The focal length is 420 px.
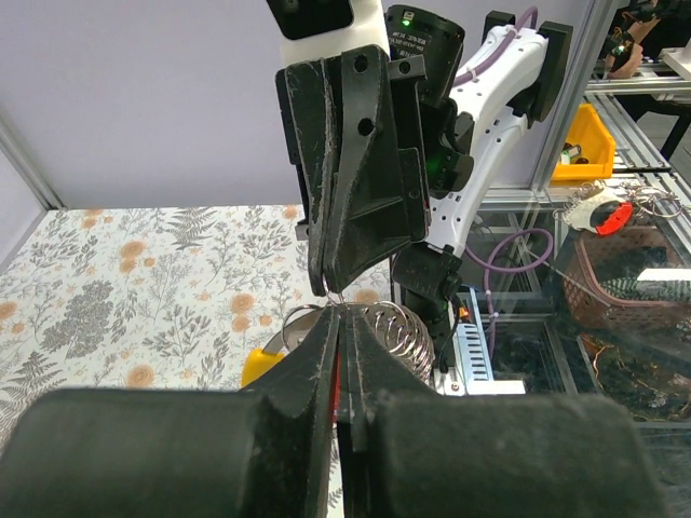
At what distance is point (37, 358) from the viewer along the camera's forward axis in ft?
2.07

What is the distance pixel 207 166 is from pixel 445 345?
1.887 ft

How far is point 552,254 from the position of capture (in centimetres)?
72.6

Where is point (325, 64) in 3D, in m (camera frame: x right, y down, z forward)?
(-0.011, -0.099, 0.207)

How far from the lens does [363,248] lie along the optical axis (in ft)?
0.65

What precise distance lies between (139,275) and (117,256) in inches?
3.06

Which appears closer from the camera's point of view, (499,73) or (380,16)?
(380,16)

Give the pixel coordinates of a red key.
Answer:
[336,378]

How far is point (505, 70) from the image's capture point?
41.6 centimetres

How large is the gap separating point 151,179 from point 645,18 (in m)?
1.26

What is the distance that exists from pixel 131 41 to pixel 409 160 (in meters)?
0.67

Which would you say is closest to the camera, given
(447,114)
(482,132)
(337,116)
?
(337,116)

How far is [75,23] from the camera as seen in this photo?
65.3cm

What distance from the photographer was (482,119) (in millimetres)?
391

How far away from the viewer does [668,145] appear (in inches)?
60.70

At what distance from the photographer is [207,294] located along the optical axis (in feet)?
2.30

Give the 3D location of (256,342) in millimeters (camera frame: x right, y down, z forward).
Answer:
(-138, 118, 633)

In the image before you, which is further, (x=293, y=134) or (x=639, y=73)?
(x=639, y=73)
